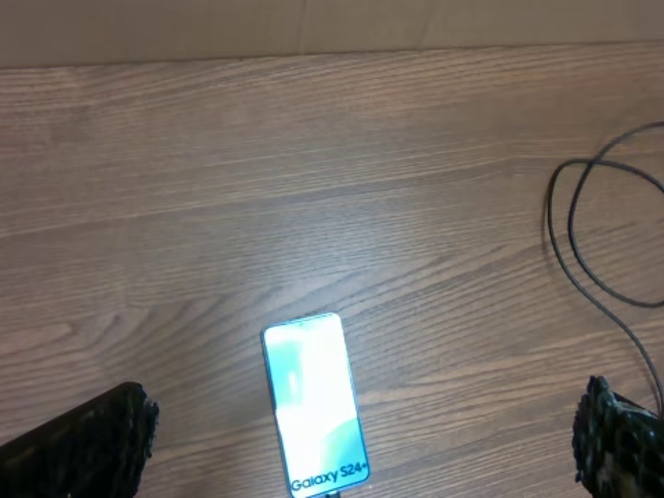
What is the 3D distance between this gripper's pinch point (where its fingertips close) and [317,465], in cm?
35.6

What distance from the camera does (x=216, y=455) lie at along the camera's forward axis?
40.8 cm

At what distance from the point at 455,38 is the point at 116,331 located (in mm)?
493

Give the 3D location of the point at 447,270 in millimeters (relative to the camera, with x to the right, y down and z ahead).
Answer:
(127, 23, 485)

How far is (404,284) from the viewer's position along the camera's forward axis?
47.3 centimetres

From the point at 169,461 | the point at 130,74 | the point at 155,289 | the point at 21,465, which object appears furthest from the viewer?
the point at 130,74

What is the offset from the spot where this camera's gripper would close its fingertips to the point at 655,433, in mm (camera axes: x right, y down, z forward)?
(46, -4, -26)

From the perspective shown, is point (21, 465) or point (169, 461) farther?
point (169, 461)

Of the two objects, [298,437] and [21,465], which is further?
[298,437]

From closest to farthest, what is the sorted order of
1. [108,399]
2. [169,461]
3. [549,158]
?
[108,399] < [169,461] < [549,158]

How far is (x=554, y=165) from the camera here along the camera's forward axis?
0.540 metres

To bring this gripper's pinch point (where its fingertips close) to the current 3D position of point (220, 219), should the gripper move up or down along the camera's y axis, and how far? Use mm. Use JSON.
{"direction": "up", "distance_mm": 63}

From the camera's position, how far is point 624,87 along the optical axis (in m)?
0.590

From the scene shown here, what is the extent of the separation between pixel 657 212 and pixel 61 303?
2.248 feet

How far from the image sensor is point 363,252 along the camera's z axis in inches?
18.69

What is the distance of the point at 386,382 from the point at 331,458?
87 mm

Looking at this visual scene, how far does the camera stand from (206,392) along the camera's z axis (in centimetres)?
41.9

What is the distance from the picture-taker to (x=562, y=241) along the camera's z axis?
0.516 metres

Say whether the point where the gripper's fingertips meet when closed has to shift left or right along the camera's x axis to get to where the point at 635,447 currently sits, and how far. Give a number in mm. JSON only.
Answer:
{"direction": "right", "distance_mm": 46}

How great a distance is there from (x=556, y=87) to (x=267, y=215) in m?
0.417

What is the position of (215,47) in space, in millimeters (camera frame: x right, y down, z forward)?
(-122, -212, 485)

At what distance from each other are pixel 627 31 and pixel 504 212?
0.340 m

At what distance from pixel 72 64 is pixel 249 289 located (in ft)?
0.950

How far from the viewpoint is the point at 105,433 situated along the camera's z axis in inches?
3.33

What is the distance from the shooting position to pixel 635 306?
512mm

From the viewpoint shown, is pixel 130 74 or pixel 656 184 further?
pixel 656 184

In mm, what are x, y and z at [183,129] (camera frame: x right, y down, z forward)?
(-152, -123, 476)
